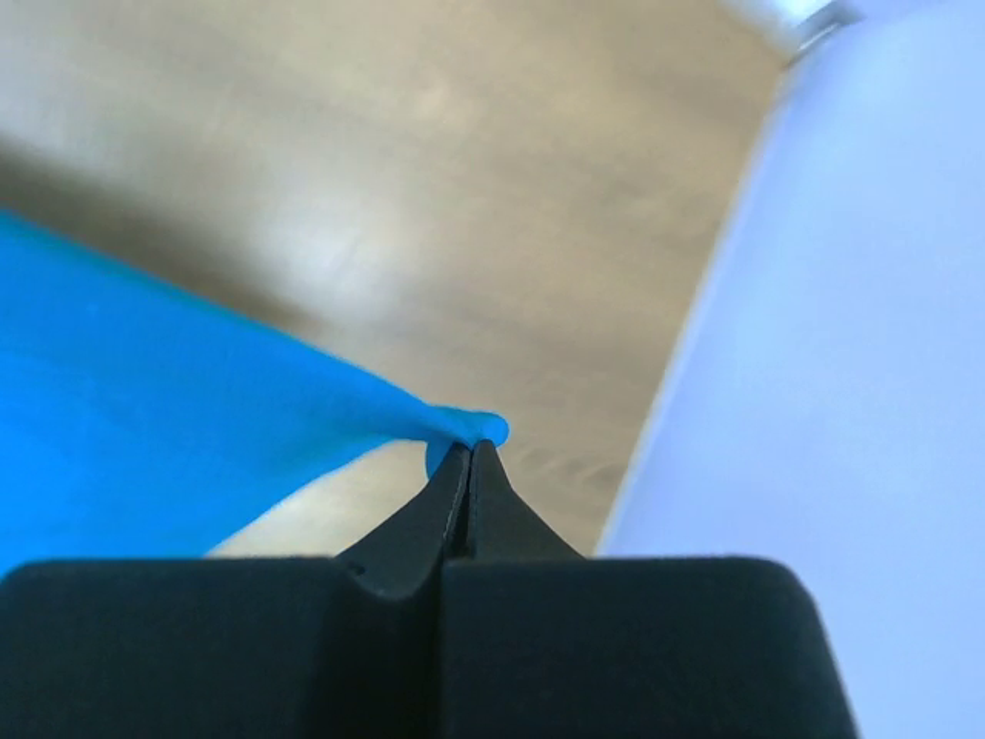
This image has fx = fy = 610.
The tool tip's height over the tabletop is 17.3 centimetres.
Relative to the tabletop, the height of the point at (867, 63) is 2.0 centimetres.
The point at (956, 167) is 9.4 centimetres above the tabletop.
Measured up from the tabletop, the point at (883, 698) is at 16.7 centimetres.
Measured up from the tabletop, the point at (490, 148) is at 0.0 centimetres.
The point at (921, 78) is 5.6 centimetres above the tabletop.
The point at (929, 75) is 5.9 centimetres above the tabletop.
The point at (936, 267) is 10.4 centimetres above the tabletop.
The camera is 30.4 centimetres above the tabletop.
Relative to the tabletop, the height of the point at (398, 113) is 0.0 centimetres.
